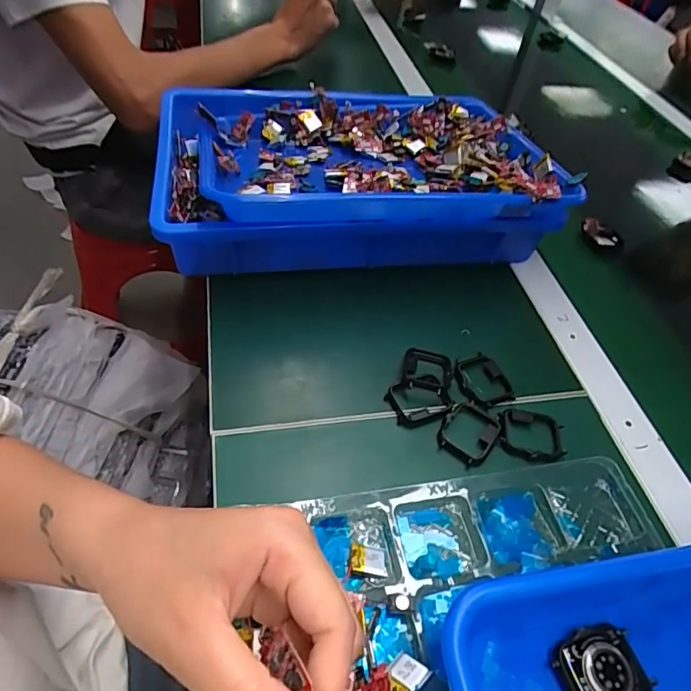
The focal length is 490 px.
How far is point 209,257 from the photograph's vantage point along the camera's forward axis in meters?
0.417

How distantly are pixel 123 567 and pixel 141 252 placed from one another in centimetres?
94.8

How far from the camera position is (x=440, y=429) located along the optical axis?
0.353 metres

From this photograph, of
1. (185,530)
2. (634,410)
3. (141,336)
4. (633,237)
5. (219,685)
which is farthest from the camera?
(633,237)

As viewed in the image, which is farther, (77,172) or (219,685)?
(77,172)

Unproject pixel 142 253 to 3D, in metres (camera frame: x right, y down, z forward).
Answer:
(-0.422, -0.191, 1.021)

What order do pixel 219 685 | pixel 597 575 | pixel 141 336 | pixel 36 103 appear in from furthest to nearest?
pixel 141 336
pixel 36 103
pixel 597 575
pixel 219 685

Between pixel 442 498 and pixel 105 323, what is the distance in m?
0.685

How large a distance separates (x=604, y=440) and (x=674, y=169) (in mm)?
538

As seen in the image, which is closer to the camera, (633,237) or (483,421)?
(483,421)

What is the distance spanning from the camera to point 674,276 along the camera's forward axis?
4.679 ft

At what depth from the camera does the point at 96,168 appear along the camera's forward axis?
2.800 feet

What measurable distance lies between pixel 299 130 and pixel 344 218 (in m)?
0.192

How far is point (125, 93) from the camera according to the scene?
0.602 meters

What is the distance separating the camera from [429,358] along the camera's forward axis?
1.280 feet

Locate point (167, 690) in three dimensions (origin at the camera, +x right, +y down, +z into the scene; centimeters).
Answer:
(-14.7, 28.4, 40.5)

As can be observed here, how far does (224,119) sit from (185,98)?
0.156 ft

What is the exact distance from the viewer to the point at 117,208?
3.042 feet

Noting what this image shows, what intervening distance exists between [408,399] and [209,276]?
0.211 m

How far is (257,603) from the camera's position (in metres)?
0.213

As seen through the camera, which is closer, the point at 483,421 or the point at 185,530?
the point at 185,530

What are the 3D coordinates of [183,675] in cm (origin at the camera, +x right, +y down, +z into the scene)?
(-5.2, 10.7, 15.9)

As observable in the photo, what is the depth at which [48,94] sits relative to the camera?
668mm
